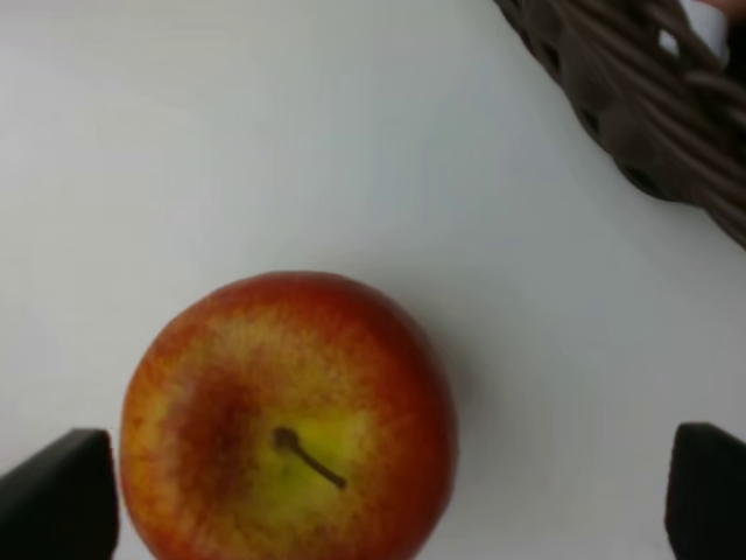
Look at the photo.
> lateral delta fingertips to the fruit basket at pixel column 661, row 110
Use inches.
right by 1.7in
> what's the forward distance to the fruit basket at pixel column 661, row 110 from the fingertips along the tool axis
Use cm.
~1.8cm
